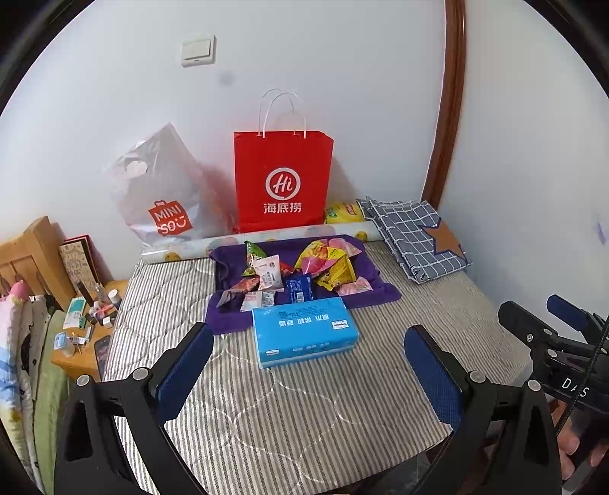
the purple cloth at [381, 289] depth (millimeters): 455
sensor-to-pixel [221, 371] distance (millimeters): 326
distance from camera to pixel [466, 307] (millimeters): 474
pixel [415, 183] distance from lens (millimeters): 792
direct distance pixel [141, 324]–the purple cloth at [381, 289] (millimeters): 491
farther-by pixel [141, 324] vs pixel [130, 361] (millimeters): 68
camera range to pixel [236, 220] (millimeters): 656
